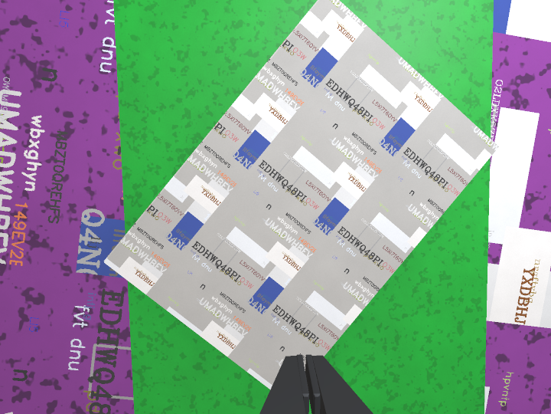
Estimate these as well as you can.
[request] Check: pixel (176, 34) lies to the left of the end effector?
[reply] yep
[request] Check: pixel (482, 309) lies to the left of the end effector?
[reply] nope
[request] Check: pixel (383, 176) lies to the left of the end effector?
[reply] nope
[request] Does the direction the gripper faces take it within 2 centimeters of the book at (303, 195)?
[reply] nope
